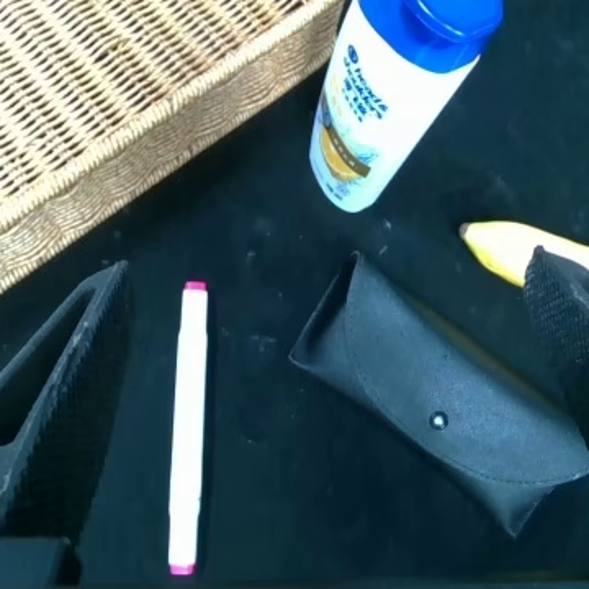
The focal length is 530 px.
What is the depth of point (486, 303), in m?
0.322
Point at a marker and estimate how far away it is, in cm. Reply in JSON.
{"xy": [190, 375], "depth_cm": 28.9}
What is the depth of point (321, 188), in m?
0.327
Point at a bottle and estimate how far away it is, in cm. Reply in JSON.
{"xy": [404, 58], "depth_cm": 18.6}
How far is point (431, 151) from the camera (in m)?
0.340
